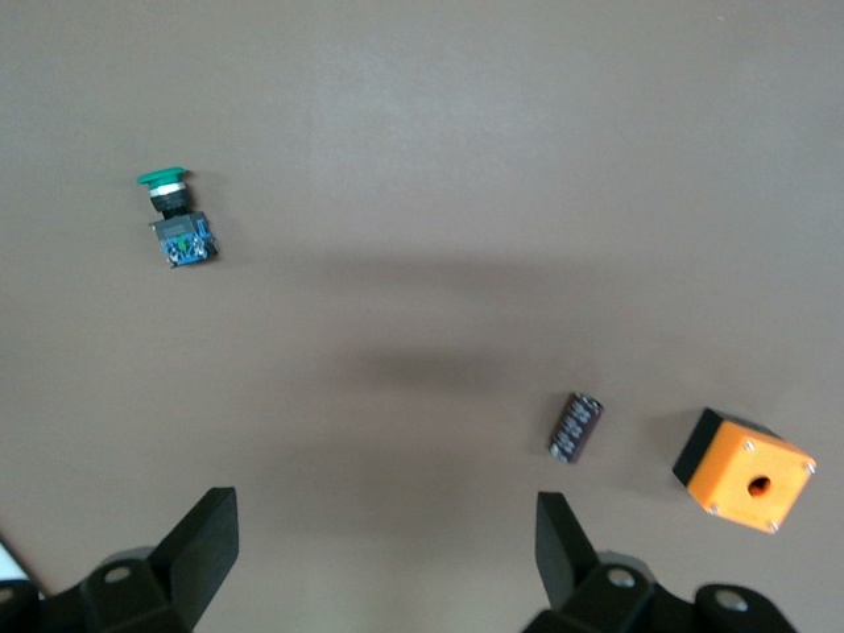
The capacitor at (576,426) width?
Maybe 3.2 cm.
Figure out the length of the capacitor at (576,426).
Roughly 6.8 cm at its longest.
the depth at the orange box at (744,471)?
Its depth is about 44.8 cm.
